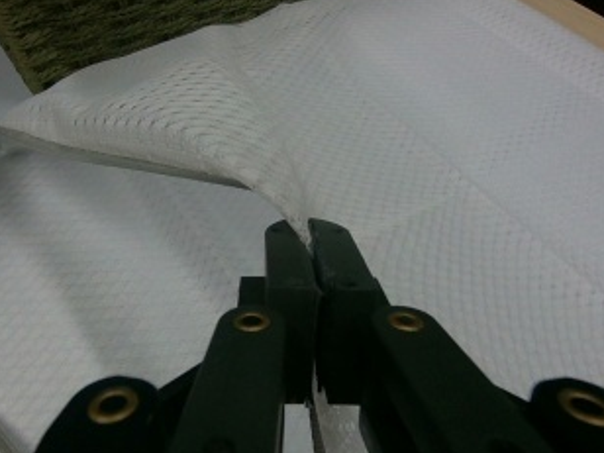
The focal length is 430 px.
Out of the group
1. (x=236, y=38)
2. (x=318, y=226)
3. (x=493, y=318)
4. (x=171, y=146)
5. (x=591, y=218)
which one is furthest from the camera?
(x=236, y=38)

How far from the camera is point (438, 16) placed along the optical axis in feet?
1.15

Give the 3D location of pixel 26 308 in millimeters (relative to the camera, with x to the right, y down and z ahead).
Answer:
(-125, 38, 183)

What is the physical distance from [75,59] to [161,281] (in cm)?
15.3

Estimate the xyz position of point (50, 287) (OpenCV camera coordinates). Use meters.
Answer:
(-0.118, 0.029, 0.190)

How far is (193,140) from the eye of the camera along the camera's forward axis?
0.416ft

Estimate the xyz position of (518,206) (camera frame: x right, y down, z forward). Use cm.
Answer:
(12.1, -1.1, 25.1)

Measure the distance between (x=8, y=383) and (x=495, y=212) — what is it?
9.92 inches

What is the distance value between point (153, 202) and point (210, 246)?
4.1cm

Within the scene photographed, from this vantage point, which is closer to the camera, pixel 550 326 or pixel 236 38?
pixel 550 326

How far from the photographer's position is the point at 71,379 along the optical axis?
170 millimetres

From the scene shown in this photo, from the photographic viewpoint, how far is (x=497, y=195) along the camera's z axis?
0.25 metres

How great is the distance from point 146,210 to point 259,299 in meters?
0.15

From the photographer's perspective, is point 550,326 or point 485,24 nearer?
point 550,326

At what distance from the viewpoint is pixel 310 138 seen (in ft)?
0.85

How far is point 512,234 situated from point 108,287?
0.691ft

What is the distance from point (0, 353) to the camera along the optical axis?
17.0 cm

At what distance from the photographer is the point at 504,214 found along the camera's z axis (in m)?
0.25

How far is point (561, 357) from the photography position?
0.668 feet

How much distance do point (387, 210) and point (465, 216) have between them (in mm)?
44

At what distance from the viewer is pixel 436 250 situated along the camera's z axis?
22.8 cm

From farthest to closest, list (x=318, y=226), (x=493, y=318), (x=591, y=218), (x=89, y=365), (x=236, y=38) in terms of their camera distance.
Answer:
(x=236, y=38) → (x=591, y=218) → (x=493, y=318) → (x=89, y=365) → (x=318, y=226)

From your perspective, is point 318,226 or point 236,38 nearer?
point 318,226
